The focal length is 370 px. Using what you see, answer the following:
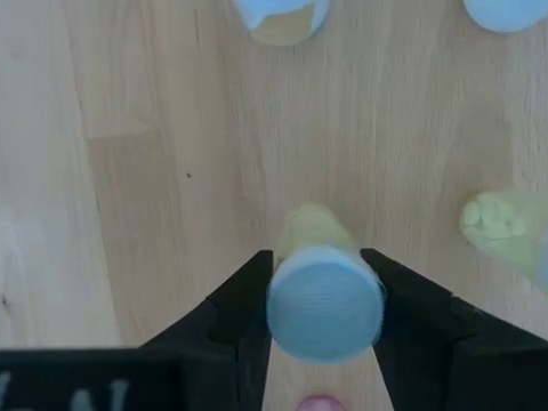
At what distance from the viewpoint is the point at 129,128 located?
0.639 feet

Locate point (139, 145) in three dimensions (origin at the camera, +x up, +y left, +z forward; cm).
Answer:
(3.1, 7.0, 19.5)

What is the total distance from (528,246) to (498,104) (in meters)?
0.07

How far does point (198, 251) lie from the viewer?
0.653 ft

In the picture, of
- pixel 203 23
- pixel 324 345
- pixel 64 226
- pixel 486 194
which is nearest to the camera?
pixel 324 345

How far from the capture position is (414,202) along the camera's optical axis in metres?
0.14

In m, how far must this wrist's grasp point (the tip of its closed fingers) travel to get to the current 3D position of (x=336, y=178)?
0.05

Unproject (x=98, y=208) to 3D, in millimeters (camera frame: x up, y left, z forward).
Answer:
(-2, 94, 202)

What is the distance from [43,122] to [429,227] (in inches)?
7.83

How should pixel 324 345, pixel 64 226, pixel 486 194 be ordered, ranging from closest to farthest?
pixel 324 345 → pixel 486 194 → pixel 64 226

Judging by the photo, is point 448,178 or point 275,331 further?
point 448,178

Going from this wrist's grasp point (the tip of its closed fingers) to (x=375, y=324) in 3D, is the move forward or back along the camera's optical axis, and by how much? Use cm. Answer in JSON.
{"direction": "back", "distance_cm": 2.9}

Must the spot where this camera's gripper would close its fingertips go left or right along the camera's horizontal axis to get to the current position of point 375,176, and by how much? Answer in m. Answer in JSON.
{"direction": "right", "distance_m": 0.025}

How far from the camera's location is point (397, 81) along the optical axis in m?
0.14

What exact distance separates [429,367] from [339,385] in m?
0.10

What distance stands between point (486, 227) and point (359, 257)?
60mm

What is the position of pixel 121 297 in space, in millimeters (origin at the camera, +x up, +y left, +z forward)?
(-51, 84, 207)

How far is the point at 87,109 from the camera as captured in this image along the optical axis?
19.6cm

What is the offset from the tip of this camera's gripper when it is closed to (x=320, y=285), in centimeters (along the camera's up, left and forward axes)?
(0.1, 0.4, -2.9)

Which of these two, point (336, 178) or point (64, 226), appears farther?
point (64, 226)

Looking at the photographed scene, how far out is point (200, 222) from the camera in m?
0.20

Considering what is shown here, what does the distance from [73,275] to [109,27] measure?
0.439 ft

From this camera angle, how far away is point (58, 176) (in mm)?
202

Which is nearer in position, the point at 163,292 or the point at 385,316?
the point at 385,316

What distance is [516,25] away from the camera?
0.406 ft

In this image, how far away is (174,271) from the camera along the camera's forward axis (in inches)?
7.95

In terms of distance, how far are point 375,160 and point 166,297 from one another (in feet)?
0.44
